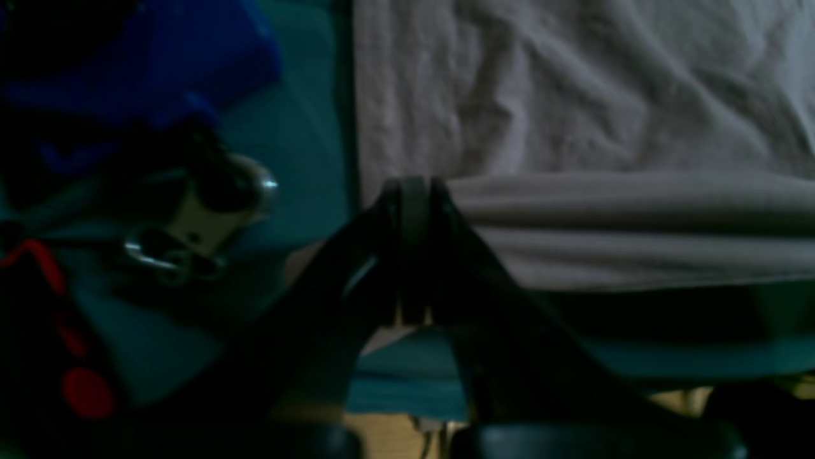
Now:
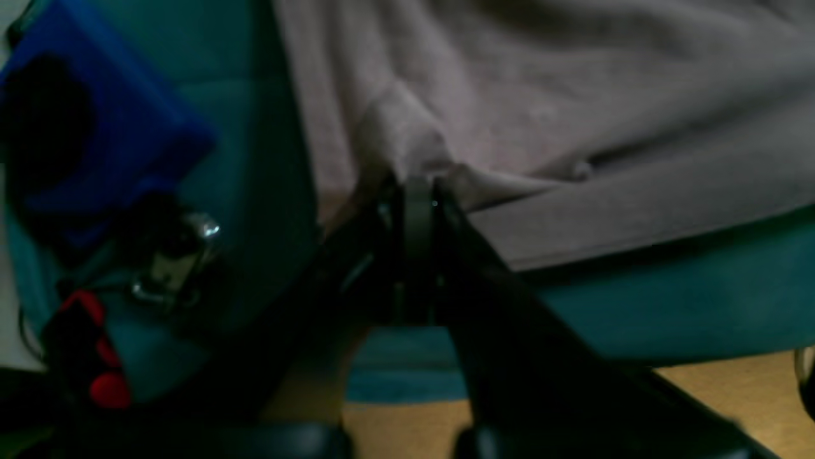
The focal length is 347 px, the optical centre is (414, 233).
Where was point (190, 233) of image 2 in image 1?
[246, 181]
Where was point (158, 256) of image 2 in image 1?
[188, 206]
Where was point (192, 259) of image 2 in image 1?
[238, 216]
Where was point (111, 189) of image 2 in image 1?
[144, 99]
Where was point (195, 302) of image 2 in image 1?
[218, 276]
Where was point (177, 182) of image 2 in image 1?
[217, 115]
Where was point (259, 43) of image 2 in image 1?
out of view
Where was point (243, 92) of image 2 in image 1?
[325, 26]
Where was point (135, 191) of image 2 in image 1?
[178, 109]
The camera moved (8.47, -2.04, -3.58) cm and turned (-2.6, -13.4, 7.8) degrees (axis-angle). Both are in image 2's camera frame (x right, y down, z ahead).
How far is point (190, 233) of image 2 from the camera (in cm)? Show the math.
Same point in image 1: (246, 181)
Lens distortion: small
Without the rotation = (246, 181) rotated by (2.6, 13.4, -7.8) degrees = (331, 186)
Disparity in x = 331 − 190 = 141 px
Pixels from centre = 331 − 414 = -83 px
Depth = (focal length × move right − pixels from centre × move ahead) ÷ disparity = (347 × 8.47 − (-83) × (-3.58)) ÷ 141 = (2939.09 − 297.14) ÷ 141 = 2641.95 ÷ 141 = 18.7 cm
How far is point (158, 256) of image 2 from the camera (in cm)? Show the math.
Same point in image 1: (188, 206)
Lens distortion: small
Without the rotation = (188, 206) rotated by (2.6, 13.4, -7.8) degrees = (287, 216)
Disparity in x = 287 − 158 = 129 px
Pixels from centre = 287 − 414 = -127 px
Depth = (focal length × move right − pixels from centre × move ahead) ÷ disparity = (347 × 8.47 − (-127) × (-3.58)) ÷ 129 = (2939.09 − 454.66) ÷ 129 = 2484.43 ÷ 129 = 19.3 cm
